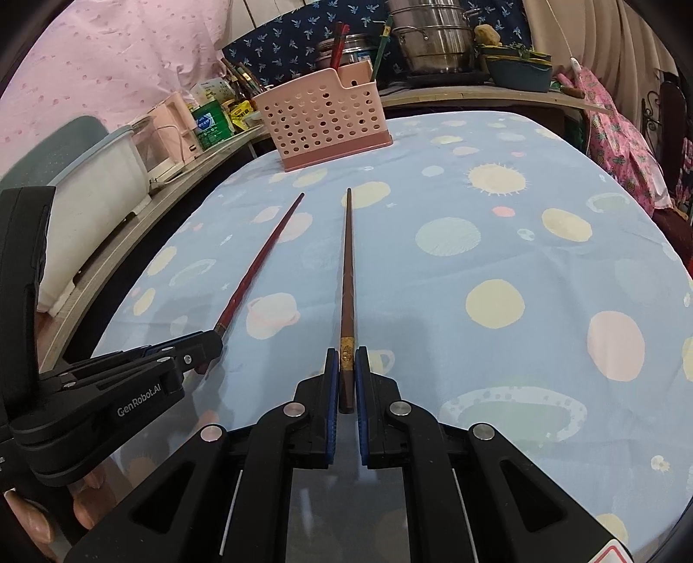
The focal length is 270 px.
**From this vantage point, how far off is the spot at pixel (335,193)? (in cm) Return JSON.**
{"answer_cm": 28.9}

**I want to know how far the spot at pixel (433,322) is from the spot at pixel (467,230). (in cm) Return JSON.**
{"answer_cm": 8.7}

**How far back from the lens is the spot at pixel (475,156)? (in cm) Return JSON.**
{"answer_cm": 26.7}

